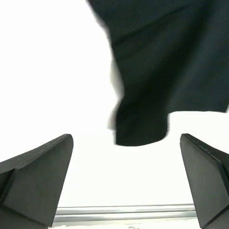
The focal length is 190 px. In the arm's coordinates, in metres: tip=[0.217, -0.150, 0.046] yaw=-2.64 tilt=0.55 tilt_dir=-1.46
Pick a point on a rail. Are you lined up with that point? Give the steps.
Rail: pixel (122, 210)
Spot straight below the gripper: (116, 115)
Offset right in the picture: about 0.004 m
Offset up in the picture: about -0.140 m
Picture right, in the arm's axes = (cos(yaw), sin(yaw)) = (cos(-2.64), sin(-2.64)) = (-0.877, -0.481)
Picture up, in the arm's axes = (-sin(yaw), cos(yaw)) = (0.481, -0.877)
Move = offset right * picture right + offset up * picture up = 0.004 * (-0.877, -0.481) + (-0.140) * (0.481, -0.877) = (-0.071, 0.121) m
New position = tip + move = (0.217, -0.150) + (-0.071, 0.121) = (0.146, -0.029) m
Distance to move = sqrt((-0.071)^2 + 0.121^2) = 0.140 m
Lined up (within 0.02 m)? 0.140 >= 0.02, so no
